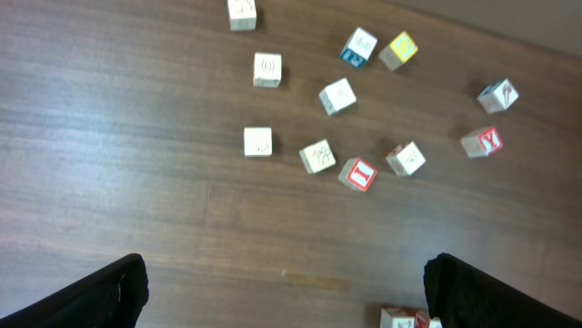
Input: Using the wooden cube at x=316, y=155 as the anchor, which vertical direction in the image is the pale block at x=267, y=60? Answer up or down.
Output: Up
Input: If the pale block at x=267, y=60 stays put, which way does the blue-marked cube at x=356, y=53 go to reach it, right or left?
Output: Left
Input: To reach the blue-marked cube at x=356, y=53, which vertical direction in the picture must the wooden cube at x=316, y=155 travel?
Output: Up
Input: Left or right: which way does the pale block at x=267, y=60 travel to reach the red-marked cube at x=358, y=173 in this shot?
Output: Right
